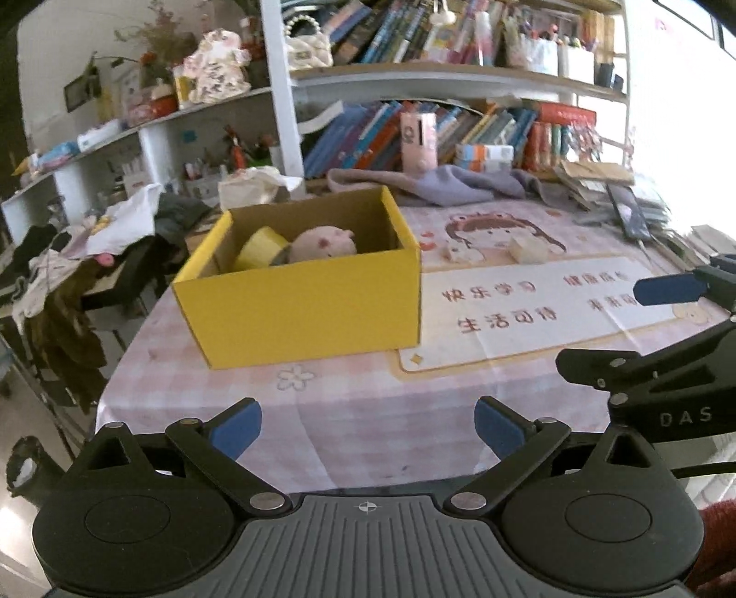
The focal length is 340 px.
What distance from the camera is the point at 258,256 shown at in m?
0.408

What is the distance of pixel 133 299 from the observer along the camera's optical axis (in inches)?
21.90

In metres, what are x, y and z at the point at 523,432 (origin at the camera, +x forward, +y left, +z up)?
(0.090, -0.045, -0.034)

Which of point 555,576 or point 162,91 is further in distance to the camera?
point 162,91

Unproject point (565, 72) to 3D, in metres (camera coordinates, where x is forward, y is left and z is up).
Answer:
(0.578, -0.482, 0.604)

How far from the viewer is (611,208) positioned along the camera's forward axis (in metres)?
0.592

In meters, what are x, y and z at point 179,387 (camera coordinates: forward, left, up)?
(0.335, 0.211, -0.077)

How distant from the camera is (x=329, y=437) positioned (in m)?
0.339

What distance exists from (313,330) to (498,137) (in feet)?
2.501

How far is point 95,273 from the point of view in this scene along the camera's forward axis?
566 millimetres

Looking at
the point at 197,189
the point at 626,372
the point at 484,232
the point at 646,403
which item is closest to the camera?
the point at 646,403

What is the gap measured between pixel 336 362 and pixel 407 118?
60.6cm

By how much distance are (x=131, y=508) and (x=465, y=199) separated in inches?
29.70

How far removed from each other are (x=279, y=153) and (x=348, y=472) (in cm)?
72.0

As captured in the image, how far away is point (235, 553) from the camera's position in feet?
0.147

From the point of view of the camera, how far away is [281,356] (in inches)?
13.78

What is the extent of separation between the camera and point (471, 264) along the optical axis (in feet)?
1.618

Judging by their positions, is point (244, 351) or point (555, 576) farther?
point (244, 351)

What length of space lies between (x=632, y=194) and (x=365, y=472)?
77.6 centimetres

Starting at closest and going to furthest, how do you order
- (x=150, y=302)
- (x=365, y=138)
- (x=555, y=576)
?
(x=555, y=576) < (x=365, y=138) < (x=150, y=302)

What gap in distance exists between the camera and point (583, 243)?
21.29 inches

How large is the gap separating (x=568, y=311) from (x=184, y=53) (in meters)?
1.041

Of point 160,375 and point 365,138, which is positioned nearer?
point 160,375
